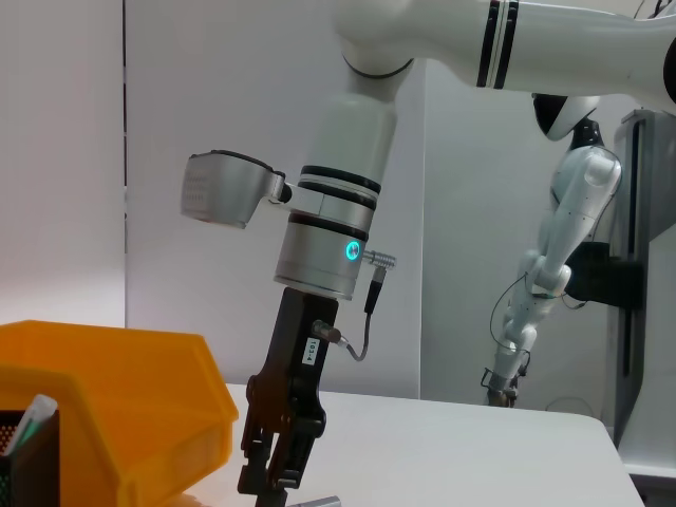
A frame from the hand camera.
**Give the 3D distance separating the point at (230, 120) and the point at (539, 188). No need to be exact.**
About 2.03 m.

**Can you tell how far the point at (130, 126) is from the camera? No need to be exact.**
About 0.86 m.

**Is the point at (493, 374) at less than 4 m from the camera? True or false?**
True.

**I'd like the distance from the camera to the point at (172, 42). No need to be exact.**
About 0.84 m.

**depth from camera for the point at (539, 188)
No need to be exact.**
About 2.62 m.

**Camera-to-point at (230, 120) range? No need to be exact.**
About 0.83 m.

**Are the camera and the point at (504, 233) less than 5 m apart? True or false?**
True.

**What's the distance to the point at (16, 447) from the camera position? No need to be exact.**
About 0.30 m.

